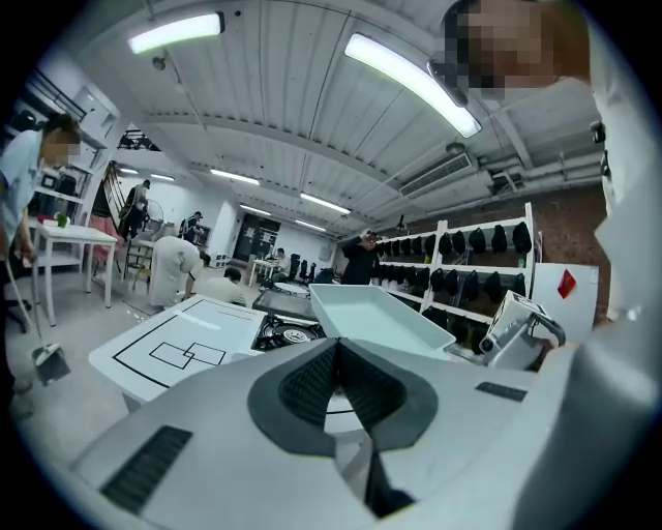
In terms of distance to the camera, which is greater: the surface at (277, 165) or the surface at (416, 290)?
surface at (277, 165)
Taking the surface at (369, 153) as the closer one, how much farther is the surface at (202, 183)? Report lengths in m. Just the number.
1.63
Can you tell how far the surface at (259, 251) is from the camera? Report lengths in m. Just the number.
4.89
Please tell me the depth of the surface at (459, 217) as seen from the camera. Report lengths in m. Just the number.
2.04
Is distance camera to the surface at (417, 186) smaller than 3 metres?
Yes
